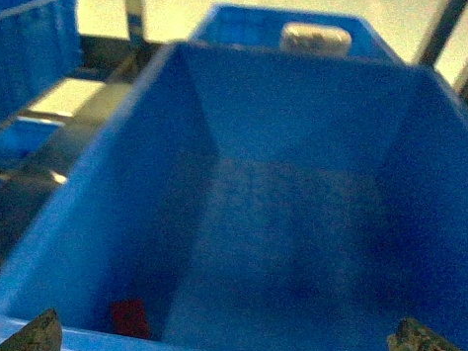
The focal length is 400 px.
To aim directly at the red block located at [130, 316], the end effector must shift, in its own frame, down.
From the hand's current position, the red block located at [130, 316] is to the left.
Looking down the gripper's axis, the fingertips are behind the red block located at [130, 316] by 20.4 cm.
